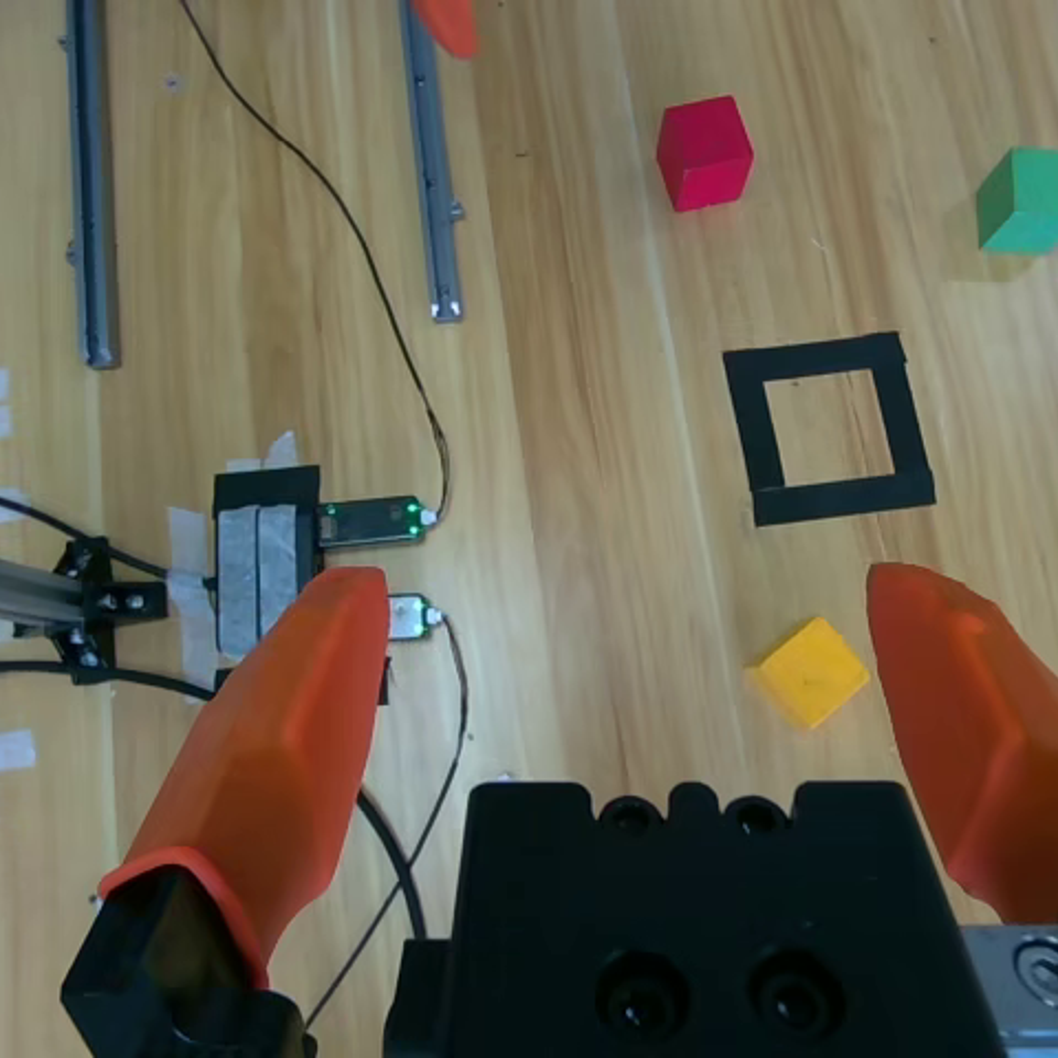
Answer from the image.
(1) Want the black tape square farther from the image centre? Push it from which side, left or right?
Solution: left
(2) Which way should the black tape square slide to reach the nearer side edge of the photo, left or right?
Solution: right
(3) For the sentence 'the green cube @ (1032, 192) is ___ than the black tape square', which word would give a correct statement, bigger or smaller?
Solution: smaller
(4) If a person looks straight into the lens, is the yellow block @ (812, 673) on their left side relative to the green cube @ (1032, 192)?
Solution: no
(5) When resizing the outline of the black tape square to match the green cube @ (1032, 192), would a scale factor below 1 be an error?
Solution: no
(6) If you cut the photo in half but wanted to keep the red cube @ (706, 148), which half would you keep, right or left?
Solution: right
